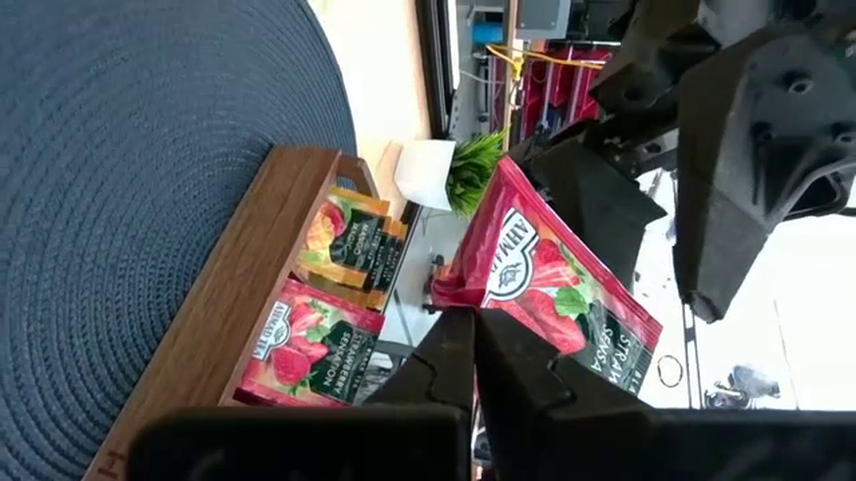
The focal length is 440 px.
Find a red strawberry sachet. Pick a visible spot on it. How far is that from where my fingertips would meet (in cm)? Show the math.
Where the fingertips would meet: at (472, 317), depth ≈ 10.9 cm
Red strawberry sachet: at (316, 341), depth ≈ 24.0 cm
Forward = object depth - fingertip depth = 24.0 - 10.9 = 13.1 cm
Right of the fingertips ≈ -7.4 cm
Down from the fingertips ≈ 3.6 cm
Straight-line distance = √(forward² + right² + down²) = √(13.1² + (-7.4)² + 3.6²) = 15.5 cm
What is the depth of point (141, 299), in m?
0.21
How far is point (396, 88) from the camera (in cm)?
49.3
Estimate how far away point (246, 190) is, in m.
0.27
